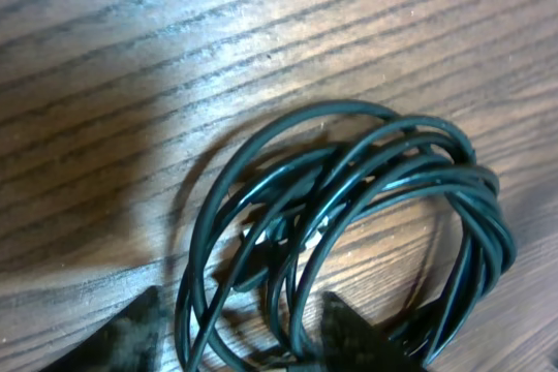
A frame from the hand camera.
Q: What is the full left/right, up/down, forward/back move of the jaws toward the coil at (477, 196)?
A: In the end effector's own frame, reaching the coil at (477, 196) takes a move of 3.5 inches to the right, 0.5 inches up and 1.7 inches forward.
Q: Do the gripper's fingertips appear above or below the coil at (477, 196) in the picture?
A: The gripper's fingertips appear below the coil at (477, 196) in the picture.
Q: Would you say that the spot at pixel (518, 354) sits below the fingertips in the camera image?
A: Yes.
